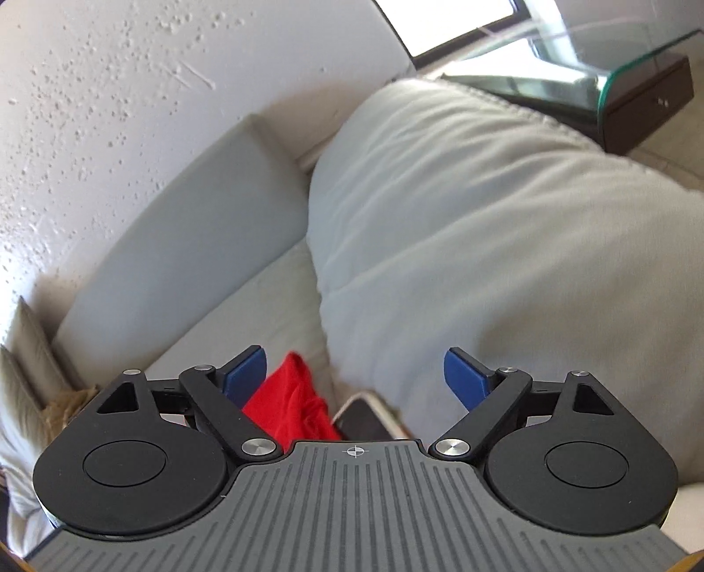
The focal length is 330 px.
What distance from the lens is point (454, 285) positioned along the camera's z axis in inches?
7.82

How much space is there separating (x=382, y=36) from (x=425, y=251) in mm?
593

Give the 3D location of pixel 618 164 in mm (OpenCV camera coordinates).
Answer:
(178, -80, 165)

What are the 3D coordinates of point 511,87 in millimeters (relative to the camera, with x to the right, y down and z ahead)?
(273, -349, 477)

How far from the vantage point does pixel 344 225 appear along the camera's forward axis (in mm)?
354

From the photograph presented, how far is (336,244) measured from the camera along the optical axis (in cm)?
35.9

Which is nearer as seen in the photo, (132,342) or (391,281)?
(391,281)

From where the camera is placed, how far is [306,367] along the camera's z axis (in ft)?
1.049

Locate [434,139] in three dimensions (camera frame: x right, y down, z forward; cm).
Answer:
(7.1, -13.6, 29.3)

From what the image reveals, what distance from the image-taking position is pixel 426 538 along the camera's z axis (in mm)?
37

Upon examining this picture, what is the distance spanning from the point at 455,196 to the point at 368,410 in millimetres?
169

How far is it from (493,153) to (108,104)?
768mm

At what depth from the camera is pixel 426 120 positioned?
0.333 meters

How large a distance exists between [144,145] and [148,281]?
30.2cm

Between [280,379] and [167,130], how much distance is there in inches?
23.30

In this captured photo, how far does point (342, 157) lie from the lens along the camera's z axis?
0.463 metres

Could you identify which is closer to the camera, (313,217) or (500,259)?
(500,259)

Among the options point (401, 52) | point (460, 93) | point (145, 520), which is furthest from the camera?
point (401, 52)

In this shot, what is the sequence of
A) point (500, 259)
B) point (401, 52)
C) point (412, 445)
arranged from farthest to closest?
point (401, 52), point (500, 259), point (412, 445)

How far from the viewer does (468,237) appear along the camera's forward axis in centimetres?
20.6

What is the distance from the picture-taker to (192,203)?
0.549 meters

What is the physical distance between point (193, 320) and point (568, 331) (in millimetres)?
639

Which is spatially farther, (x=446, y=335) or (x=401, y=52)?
(x=401, y=52)
